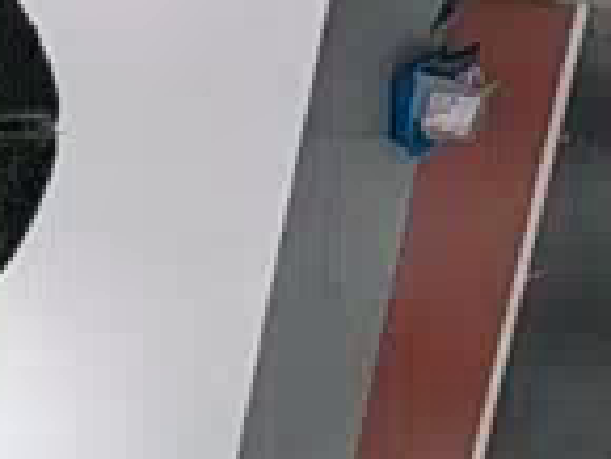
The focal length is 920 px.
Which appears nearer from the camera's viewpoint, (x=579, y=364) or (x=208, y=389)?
(x=208, y=389)

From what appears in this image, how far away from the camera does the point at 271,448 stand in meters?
2.331

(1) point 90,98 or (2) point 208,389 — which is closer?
(1) point 90,98

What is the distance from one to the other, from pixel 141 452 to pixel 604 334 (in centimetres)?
385.4

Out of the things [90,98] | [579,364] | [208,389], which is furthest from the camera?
[579,364]

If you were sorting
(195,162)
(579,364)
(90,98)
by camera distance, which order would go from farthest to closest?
(579,364), (195,162), (90,98)

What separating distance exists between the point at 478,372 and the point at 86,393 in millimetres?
2692

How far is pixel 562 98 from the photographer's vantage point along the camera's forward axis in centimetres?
309.2

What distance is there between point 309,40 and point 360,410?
2.110 meters

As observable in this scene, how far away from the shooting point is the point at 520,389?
11.472 feet

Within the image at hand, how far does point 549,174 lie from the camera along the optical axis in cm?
320.1

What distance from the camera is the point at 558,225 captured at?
336.9 centimetres

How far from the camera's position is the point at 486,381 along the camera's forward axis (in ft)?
10.451

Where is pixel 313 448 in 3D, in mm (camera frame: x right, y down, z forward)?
(27, 571, 2491)

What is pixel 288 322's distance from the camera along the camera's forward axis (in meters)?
2.203

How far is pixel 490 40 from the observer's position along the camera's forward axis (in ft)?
8.575

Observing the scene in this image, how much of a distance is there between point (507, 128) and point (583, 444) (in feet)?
6.769

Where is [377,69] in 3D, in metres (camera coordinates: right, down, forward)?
(0.174, -0.387, 2.167)

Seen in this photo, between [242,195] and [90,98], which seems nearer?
[90,98]

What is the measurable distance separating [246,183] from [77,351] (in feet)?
0.511

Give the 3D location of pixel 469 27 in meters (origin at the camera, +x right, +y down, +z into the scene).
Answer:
(0.464, -0.570, 2.505)

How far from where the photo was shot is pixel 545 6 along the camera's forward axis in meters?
2.832

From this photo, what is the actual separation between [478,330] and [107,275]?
2629mm
